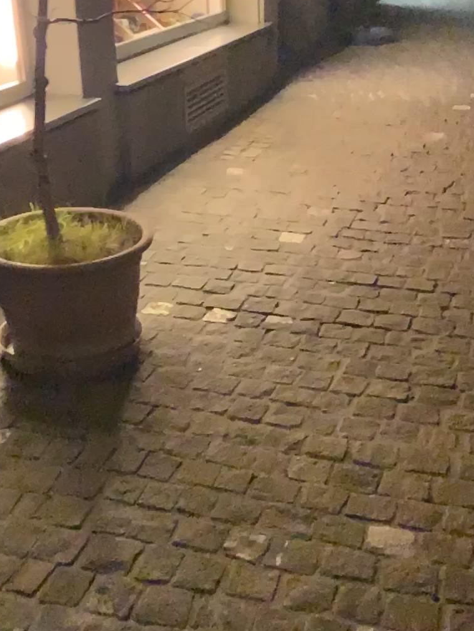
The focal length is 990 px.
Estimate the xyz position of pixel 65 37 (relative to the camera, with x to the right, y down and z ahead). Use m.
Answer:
(-0.68, -1.09, 3.91)

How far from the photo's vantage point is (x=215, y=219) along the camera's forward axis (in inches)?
156

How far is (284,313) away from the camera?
313 cm

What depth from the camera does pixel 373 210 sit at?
4045mm

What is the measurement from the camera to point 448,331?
3.02 meters

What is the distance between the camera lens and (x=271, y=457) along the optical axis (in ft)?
7.78

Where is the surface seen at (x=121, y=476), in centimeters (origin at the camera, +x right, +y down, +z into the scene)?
(-27, 38, 229)

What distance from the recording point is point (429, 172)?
14.7ft

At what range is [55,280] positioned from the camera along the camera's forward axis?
2549 millimetres

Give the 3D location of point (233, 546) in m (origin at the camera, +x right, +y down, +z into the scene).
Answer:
(-0.01, 0.49, 2.06)

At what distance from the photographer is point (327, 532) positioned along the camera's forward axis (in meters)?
2.11

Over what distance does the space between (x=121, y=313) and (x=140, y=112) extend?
1921mm

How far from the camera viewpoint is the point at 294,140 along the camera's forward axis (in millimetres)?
4960
